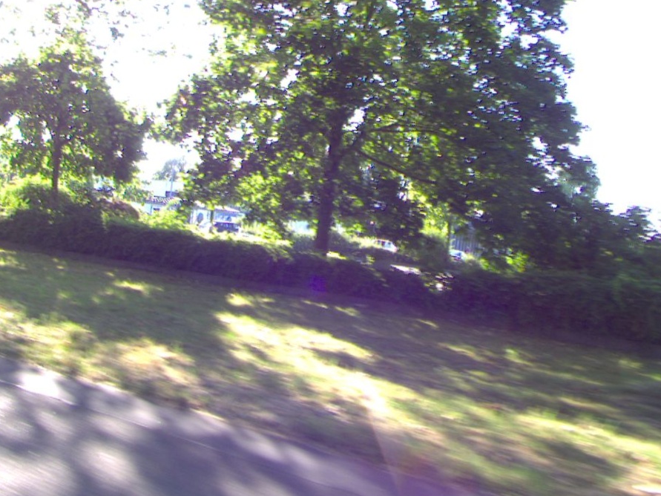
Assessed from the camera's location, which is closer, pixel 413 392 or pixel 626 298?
pixel 413 392

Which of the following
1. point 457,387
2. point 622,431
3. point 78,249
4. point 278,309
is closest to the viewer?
point 622,431

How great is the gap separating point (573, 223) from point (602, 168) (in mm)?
1536

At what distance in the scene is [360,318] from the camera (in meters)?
14.2

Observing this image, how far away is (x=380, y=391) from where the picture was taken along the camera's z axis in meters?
7.34

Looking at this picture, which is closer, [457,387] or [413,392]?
[413,392]

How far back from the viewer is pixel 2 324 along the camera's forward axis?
8.12 metres

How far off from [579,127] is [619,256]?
4.62 meters

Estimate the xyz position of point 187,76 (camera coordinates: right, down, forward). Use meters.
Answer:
(-3.48, -4.01, 17.39)

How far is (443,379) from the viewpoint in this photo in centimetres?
882

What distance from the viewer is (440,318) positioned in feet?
50.3

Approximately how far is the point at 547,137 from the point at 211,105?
25.9ft

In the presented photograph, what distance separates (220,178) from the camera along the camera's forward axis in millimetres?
18503

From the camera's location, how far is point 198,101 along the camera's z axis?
17.1 metres

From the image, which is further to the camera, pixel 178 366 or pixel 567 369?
pixel 567 369

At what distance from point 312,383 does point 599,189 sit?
1142 cm

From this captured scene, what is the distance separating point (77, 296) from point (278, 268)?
5.84m

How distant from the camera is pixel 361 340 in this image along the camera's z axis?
437 inches

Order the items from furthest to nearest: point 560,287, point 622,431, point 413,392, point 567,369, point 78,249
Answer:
point 78,249, point 560,287, point 567,369, point 413,392, point 622,431

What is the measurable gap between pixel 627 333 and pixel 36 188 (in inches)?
792

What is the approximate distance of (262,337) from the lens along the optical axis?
32.9ft

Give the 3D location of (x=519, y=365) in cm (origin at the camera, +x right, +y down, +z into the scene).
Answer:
(268, 162, 1094)

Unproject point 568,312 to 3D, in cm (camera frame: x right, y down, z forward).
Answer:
(438, 114, 1428)
